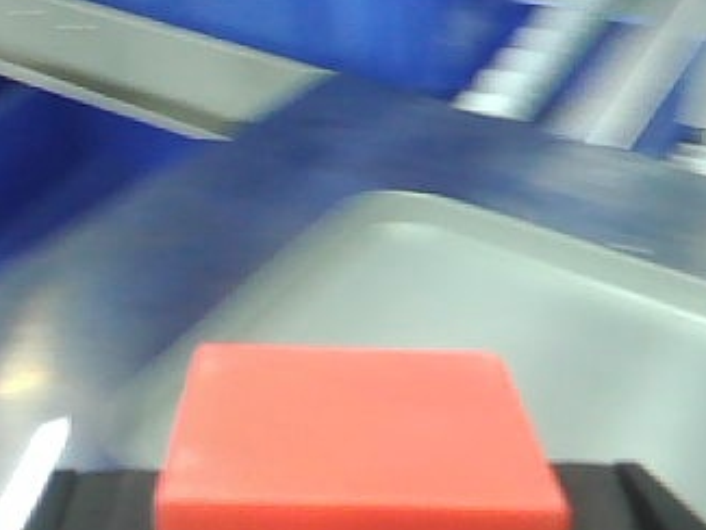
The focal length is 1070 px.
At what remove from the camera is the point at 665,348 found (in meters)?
0.438

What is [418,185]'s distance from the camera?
1.827 ft

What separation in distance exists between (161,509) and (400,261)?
16.55 inches

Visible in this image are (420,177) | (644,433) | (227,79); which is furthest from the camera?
(227,79)

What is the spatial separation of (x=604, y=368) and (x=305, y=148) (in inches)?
9.62

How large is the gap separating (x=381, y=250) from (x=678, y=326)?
13.9 centimetres

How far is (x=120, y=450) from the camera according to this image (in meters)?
0.423

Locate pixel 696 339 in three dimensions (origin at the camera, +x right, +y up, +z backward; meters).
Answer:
(0.139, -0.030, -0.440)

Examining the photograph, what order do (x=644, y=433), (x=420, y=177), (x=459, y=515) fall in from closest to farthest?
(x=459, y=515) < (x=644, y=433) < (x=420, y=177)

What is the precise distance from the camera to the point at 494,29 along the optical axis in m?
0.696

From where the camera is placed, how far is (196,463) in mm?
87

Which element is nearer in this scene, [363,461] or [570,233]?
[363,461]

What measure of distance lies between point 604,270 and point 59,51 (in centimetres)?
60.2

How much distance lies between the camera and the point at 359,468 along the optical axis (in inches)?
3.44

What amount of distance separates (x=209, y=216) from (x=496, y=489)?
474mm

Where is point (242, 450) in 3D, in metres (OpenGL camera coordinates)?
(-0.009, -0.015, -0.089)

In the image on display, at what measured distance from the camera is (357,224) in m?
0.528

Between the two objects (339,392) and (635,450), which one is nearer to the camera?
(339,392)

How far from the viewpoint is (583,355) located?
1.451ft

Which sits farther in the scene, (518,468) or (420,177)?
(420,177)

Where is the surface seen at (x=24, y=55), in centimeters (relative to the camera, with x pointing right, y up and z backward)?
(-29.1, 18.6, -95.1)

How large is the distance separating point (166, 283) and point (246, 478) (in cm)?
42.4

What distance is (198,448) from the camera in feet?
0.295
